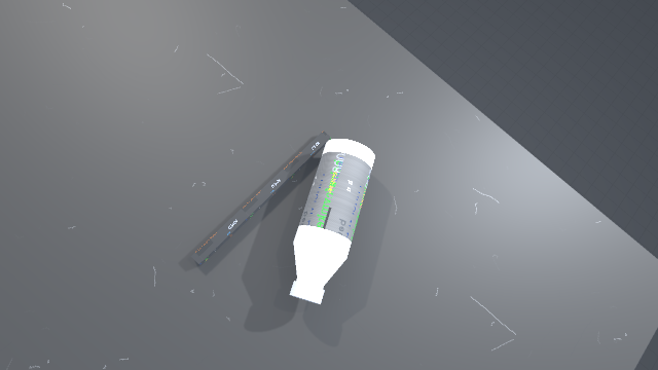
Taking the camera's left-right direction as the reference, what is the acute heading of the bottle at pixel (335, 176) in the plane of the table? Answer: 73 deg
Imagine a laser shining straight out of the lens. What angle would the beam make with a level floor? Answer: 71 deg
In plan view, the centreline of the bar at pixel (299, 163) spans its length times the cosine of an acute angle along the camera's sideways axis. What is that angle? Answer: 48 deg
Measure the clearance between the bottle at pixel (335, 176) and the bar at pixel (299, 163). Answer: 9 millimetres
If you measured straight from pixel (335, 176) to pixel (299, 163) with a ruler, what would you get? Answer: 60 millimetres
